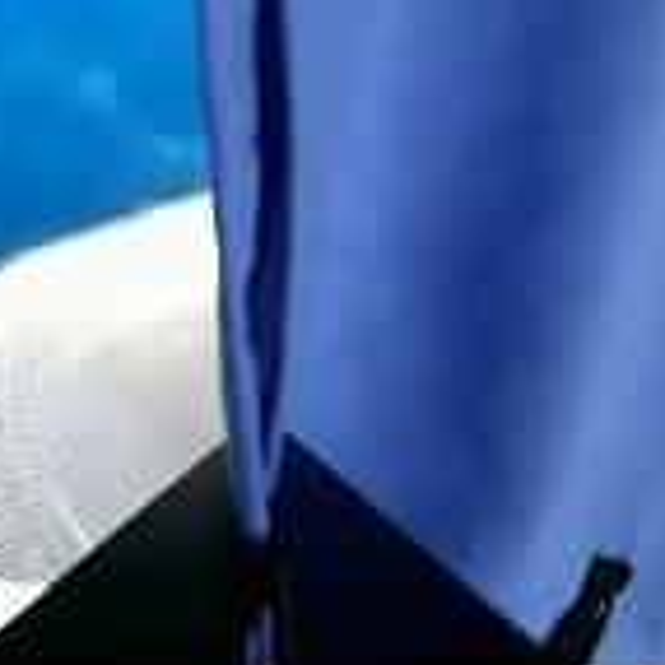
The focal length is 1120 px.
Would the spot at pixel x=118, y=72 be more than 200 millimeters from the camera in this shot?
nope
i need the depth for the spot at pixel x=109, y=67
In mm, please. Roughly is fine.
about 170 millimeters
I'd like the distance from the camera to the spot at pixel x=174, y=225. In mm, please. Roughly is fine.
about 187 millimeters
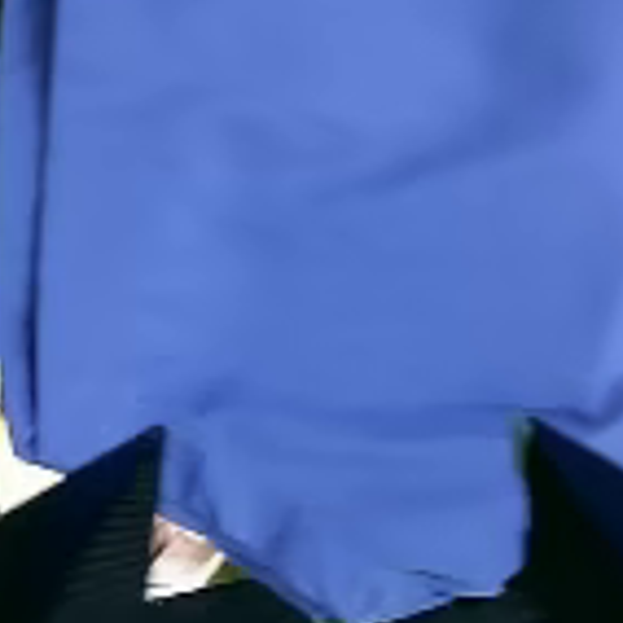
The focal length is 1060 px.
Would the spot at pixel x=546, y=155 be more than 690 millimeters from the camera in this shot?
nope
i need the depth for the spot at pixel x=572, y=177
In mm, please. Roughly is fine.
about 298 millimeters
I'd like the distance from the camera to the spot at pixel x=581, y=89. In mm, please. Roughly is fine.
about 294 millimeters
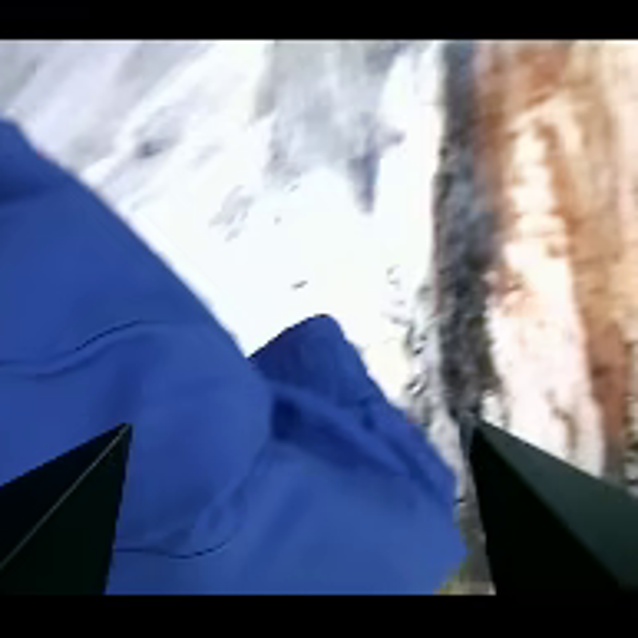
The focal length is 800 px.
Would the spot at pixel x=256, y=153 be more than 200 millimeters from the camera in this shot?
yep
i need the depth for the spot at pixel x=477, y=100
In mm, please. Roughly is fine.
about 323 millimeters
I'd like the distance from the camera to the spot at pixel x=557, y=213. In mm, please. Roughly is fine.
about 323 millimeters
